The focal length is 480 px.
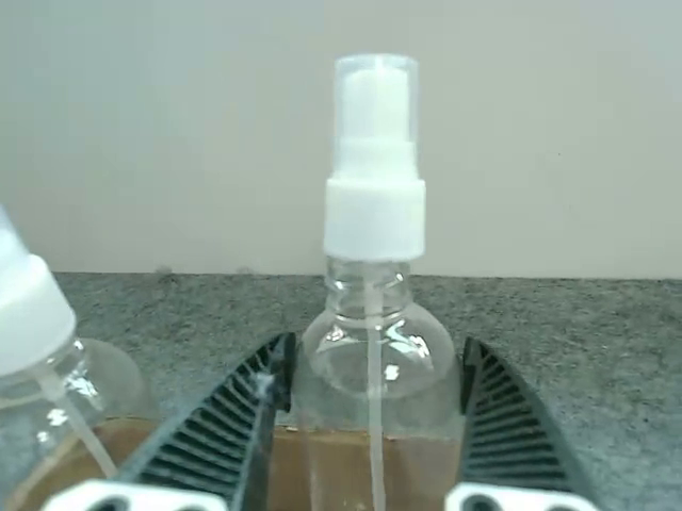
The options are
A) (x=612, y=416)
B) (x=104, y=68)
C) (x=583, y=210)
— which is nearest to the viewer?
(x=612, y=416)

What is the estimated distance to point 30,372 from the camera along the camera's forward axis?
0.332 ft

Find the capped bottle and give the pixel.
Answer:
(371,318)

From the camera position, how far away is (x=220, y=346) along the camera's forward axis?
0.269 m

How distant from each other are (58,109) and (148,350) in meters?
0.165

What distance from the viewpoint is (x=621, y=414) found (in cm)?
19.7

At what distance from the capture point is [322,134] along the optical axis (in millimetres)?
273

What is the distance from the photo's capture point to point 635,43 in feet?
0.717

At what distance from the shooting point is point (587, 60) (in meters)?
0.226

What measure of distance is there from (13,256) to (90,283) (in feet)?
0.928

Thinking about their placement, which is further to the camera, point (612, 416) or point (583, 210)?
point (583, 210)

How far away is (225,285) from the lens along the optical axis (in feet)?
1.066

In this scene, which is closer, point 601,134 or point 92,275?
point 601,134

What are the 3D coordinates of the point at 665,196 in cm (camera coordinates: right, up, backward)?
(16.2, 3.1, -24.9)

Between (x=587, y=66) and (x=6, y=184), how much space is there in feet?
1.247

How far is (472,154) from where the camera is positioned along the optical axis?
26.1cm

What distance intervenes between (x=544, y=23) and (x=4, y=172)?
358mm

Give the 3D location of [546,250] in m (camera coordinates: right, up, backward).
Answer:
(0.112, 0.003, -0.279)
